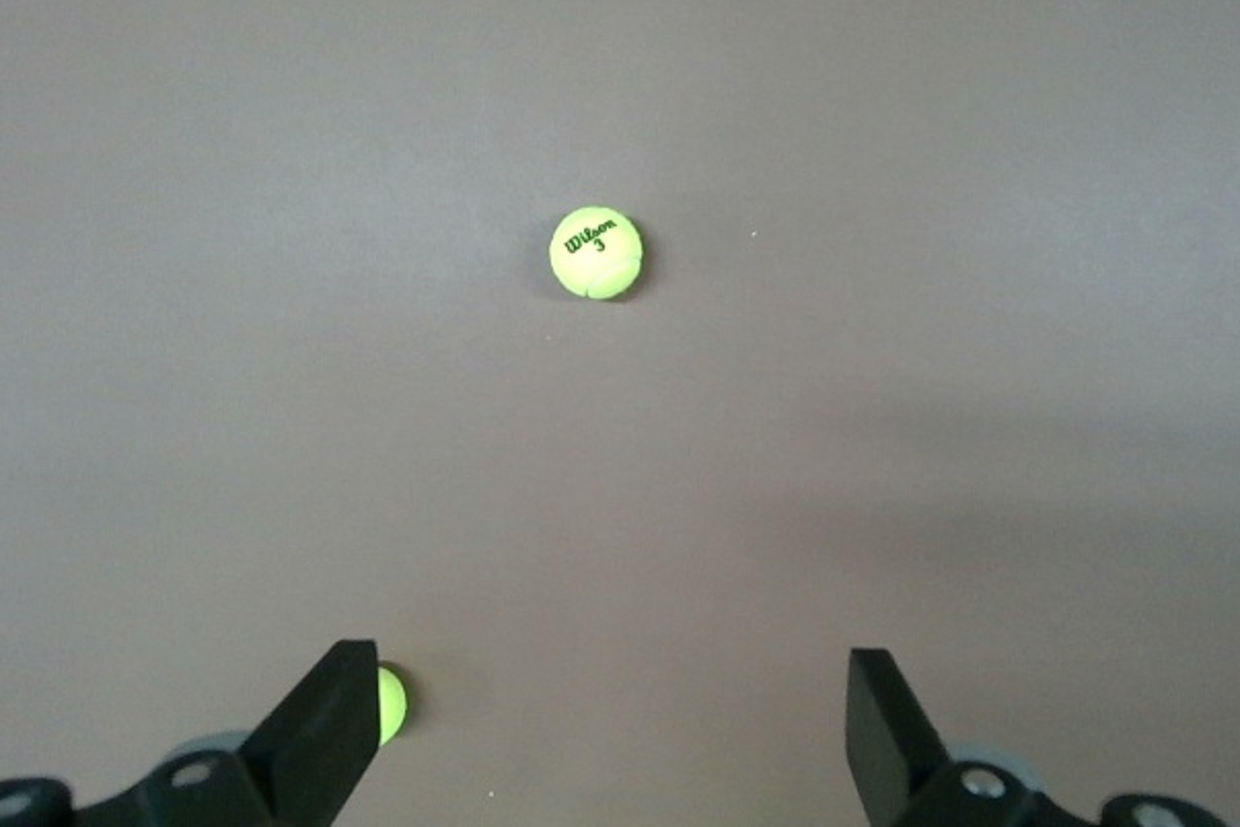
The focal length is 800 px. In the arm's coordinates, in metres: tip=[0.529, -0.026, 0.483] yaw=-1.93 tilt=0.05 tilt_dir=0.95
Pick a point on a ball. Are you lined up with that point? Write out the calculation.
Ball: pixel (597, 249)
Going straight down, the gripper lands at: (681, 422)
Gap right in the picture ≈ -0.057 m
Gap up in the picture ≈ 0.134 m
Picture right, in the arm's axes = (cos(yaw), sin(yaw)) = (cos(-1.93), sin(-1.93)) = (-0.352, -0.936)
Picture up, in the arm's axes = (-sin(yaw), cos(yaw)) = (0.936, -0.352)
Move = gap right × picture right + gap up × picture up = -0.057 × (-0.352, -0.936) + 0.134 × (0.936, -0.352) = (0.145, 0.006) m
New position = tip + move = (0.529, -0.026) + (0.145, 0.006) = (0.674, -0.020) m
Length of the move = √(0.145² + 0.006²) = 0.145 m
Lined up (within 0.02 m)? 0.145 ≥ 0.02, so no
